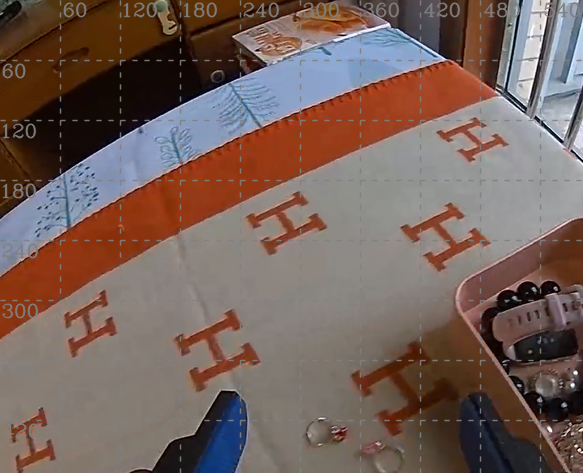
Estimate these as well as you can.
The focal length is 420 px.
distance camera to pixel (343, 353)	0.245 meters.
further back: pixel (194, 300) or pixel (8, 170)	Pixel (8, 170).
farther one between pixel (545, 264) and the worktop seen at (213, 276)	The worktop seen at (213, 276).
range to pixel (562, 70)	1.062 meters.
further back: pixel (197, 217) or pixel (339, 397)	Pixel (197, 217).
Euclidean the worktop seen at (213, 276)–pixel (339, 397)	0.125 meters.
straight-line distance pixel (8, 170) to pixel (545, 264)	1.097 meters.
